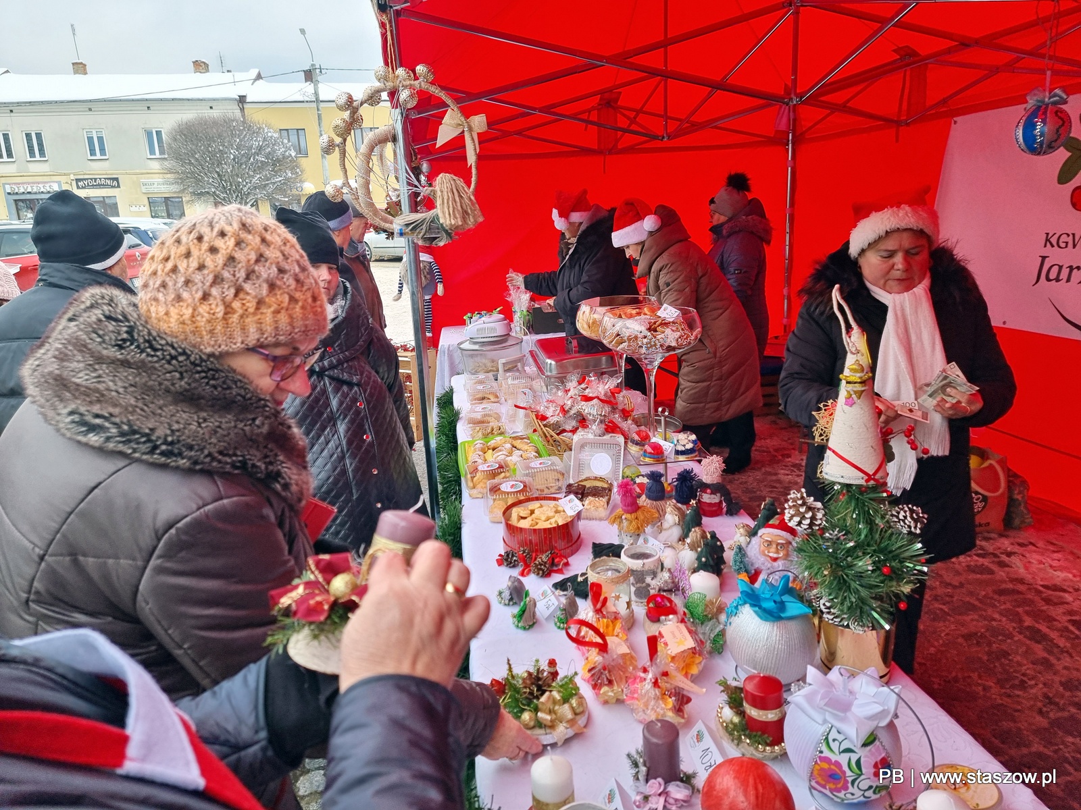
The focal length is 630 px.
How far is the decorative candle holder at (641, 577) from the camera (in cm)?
172.2
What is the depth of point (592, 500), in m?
2.281
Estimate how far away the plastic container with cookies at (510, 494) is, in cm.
229.3
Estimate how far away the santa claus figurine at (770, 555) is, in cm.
166.2
